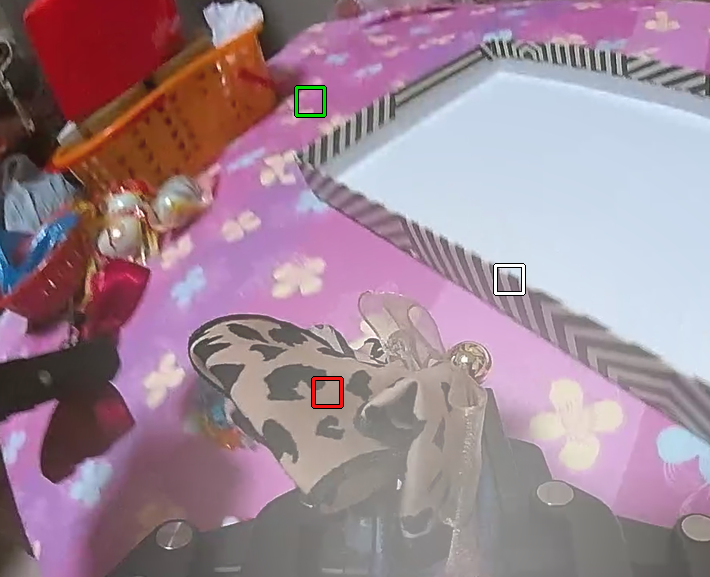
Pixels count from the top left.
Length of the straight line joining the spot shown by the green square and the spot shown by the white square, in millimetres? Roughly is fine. 462 mm
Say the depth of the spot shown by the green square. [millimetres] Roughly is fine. 563 mm
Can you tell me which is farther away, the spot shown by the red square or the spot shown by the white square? the spot shown by the white square
